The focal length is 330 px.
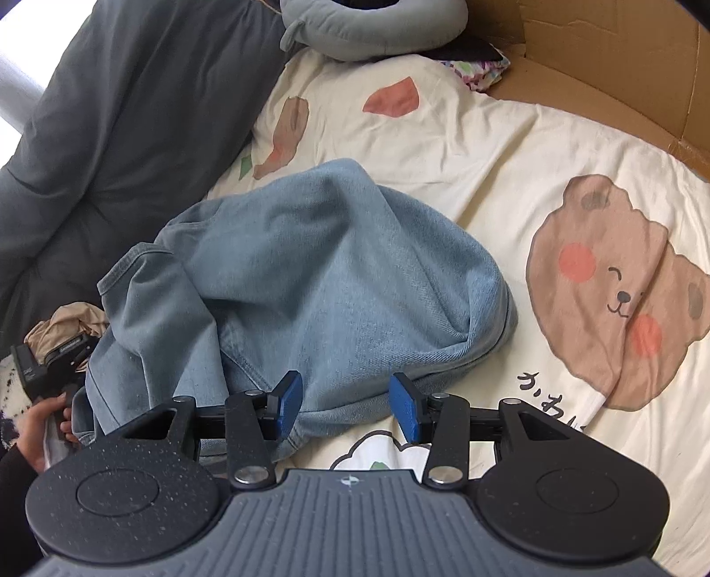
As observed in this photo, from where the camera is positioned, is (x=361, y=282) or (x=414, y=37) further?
(x=414, y=37)

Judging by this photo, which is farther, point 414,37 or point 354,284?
point 414,37

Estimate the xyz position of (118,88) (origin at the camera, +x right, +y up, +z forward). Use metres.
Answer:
(-0.366, 0.330, 0.343)

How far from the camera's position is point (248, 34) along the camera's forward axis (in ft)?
1.32

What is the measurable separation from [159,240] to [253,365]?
22.3 cm

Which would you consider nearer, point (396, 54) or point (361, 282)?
point (361, 282)

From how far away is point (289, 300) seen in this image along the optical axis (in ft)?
1.03

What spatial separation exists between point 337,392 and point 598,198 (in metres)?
0.31

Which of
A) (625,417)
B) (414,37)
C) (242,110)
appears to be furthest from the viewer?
(242,110)

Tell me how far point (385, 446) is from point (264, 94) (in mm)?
536

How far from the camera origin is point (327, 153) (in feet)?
1.34

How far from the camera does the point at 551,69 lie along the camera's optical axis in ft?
1.22

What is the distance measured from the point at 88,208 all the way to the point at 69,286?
0.15 m

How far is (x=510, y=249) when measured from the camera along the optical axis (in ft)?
0.91

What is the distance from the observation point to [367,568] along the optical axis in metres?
0.04

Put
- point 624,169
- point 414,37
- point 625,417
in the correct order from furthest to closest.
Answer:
point 414,37 > point 624,169 > point 625,417

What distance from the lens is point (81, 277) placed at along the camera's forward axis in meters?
0.46

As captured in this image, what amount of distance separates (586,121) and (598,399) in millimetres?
326

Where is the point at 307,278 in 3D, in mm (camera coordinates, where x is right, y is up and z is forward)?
(-41, 18, 302)

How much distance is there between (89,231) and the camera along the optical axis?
1.467 feet

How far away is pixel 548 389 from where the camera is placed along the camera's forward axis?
0.22 m

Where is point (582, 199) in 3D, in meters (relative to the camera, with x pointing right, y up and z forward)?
(0.228, 0.098, 0.261)

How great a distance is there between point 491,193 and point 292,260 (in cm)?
21.0
